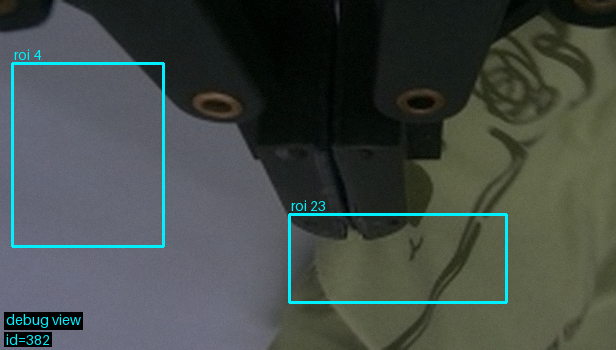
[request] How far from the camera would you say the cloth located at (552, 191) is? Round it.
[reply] 6 inches, roughly.
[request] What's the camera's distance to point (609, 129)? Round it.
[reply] About 6 inches.
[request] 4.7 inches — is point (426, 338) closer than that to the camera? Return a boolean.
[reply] False
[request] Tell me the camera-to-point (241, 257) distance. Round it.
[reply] It's 8 inches away.
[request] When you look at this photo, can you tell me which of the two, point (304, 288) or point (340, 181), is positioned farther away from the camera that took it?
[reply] My answer is point (304, 288).
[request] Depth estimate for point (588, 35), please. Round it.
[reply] Looks like 5 inches.
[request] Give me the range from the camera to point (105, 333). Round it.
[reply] The depth is 8 inches.
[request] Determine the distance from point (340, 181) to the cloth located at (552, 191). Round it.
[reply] Approximately 4 inches.
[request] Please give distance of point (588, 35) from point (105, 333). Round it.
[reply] It comes to 7 inches.
